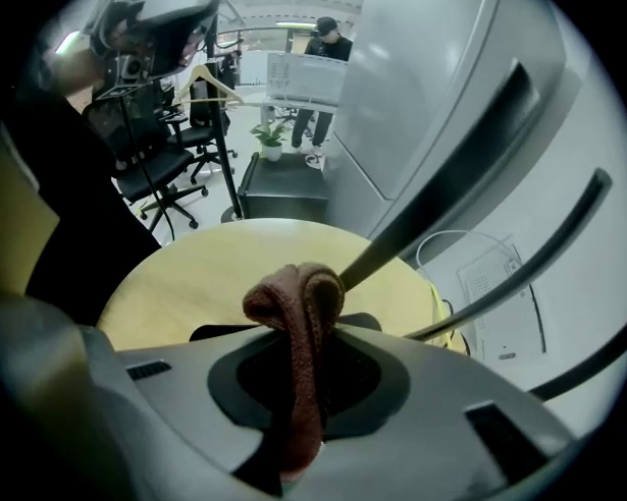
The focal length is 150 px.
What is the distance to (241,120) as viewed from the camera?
6.853 feet

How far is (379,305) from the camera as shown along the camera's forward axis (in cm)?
20.1

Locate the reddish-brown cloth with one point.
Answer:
(296, 293)

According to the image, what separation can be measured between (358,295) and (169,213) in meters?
1.536

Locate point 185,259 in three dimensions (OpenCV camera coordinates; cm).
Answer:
(-18.1, 1.4, 18.0)

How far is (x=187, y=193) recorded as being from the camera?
3.253 feet

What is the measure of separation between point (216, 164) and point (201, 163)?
22.1cm

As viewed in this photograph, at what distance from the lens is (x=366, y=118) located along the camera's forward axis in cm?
36.8

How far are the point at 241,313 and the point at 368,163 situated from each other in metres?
0.482

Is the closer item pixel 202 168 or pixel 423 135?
pixel 423 135

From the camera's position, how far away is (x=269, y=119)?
2.519 feet

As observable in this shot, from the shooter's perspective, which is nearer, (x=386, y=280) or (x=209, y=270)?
(x=209, y=270)

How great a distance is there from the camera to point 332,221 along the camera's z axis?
0.707 metres

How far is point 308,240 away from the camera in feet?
0.763

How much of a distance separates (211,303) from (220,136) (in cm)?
80.4

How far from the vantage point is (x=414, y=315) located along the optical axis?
19.7cm

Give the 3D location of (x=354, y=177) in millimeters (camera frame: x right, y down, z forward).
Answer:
(142, -252, 491)

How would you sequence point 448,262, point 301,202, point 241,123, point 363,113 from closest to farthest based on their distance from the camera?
point 363,113 < point 448,262 < point 301,202 < point 241,123
